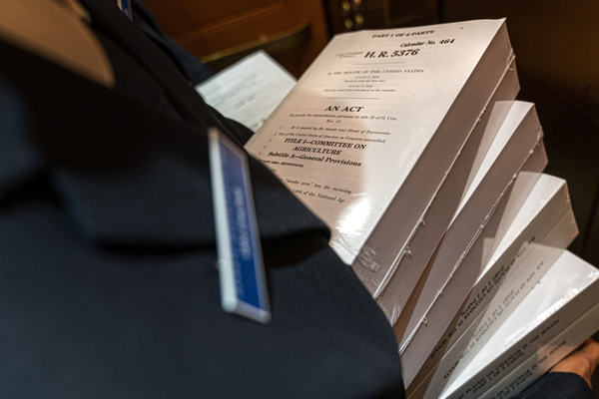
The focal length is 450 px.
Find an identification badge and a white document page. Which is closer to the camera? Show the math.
Identification badge: at (236, 231), depth: about 19.1 cm
White document page: at (367, 121), depth: about 31.9 cm
Compare the depths: 19.1 < 31.9
Closer: identification badge
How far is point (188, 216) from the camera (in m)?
0.189
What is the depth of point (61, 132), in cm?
17.3
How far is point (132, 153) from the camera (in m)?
0.188
